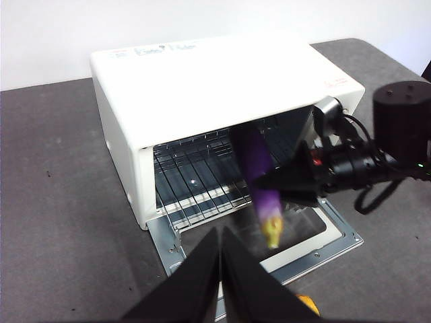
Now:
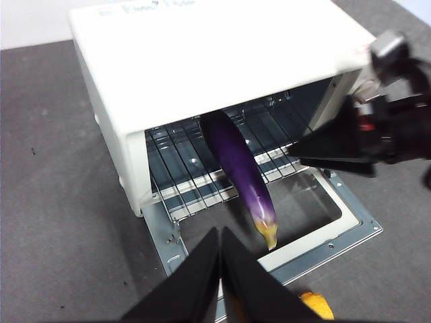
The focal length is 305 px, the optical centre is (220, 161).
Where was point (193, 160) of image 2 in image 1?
[193, 181]
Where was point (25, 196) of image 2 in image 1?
[41, 212]
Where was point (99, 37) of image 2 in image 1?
[116, 74]
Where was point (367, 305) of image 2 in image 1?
[352, 308]
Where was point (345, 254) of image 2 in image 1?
[330, 262]
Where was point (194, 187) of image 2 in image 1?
[195, 203]
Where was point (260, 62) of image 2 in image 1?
[248, 93]
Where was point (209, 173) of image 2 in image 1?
[208, 191]
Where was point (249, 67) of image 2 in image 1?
[239, 97]
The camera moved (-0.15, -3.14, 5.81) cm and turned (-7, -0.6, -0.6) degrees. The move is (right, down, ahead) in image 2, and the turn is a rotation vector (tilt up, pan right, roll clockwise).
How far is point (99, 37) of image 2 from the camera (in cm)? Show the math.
Same point in image 1: (116, 74)
Lens distortion: small
Corrected for the turn = (116, 74) rotated by (7, 0.6, 0.6) degrees = (116, 31)
Disparity in x = 116 − 99 = 17 px
Pixels from centre = 116 − 220 = -104 px
Depth = (focal length × move right − pixels from centre × move ahead) ÷ disparity = (305 × (-0.15) − (-104) × 5.81) ÷ 17 = (-45.75 − (-604.24)) ÷ 17 = 558.49 ÷ 17 = 32.9 cm
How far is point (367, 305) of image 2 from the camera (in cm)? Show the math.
Same point in image 1: (352, 308)
Lens distortion: small
Corrected for the turn = (352, 308) rotated by (7, 0.6, 0.6) degrees = (348, 266)
Disparity in y = 266 − 305 = -39 px
Pixels from centre = 266 − 161 = 105 px
Depth = (focal length × move down − pixels from centre × move ahead) ÷ disparity = (305 × (-3.14) − 105 × 5.81) ÷ (-39) = (-957.7 − 610.05) ÷ (-39) = -1567.75 ÷ (-39) = 40.2 cm
